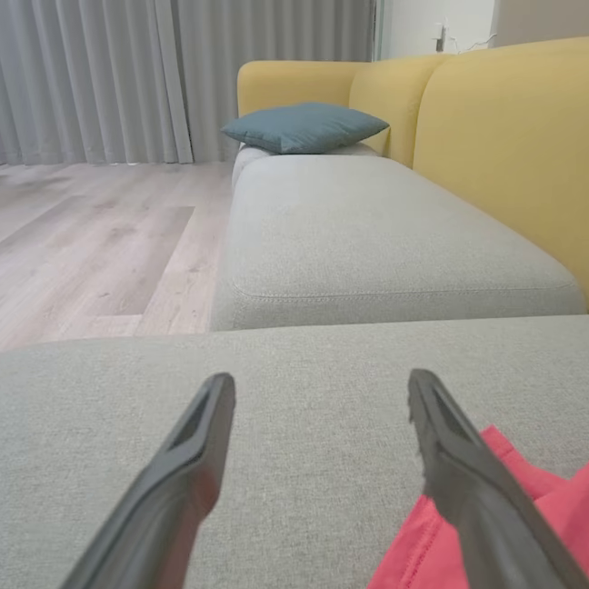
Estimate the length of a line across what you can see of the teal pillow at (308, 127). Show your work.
Actual span ≈ 64.8 cm
Endpoints: (223, 132), (387, 124)
Span in the image = √((387 − 223)² + (132 − 124)²) = 164 px
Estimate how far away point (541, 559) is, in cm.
6.0
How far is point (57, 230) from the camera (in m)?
1.925
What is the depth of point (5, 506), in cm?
25.4
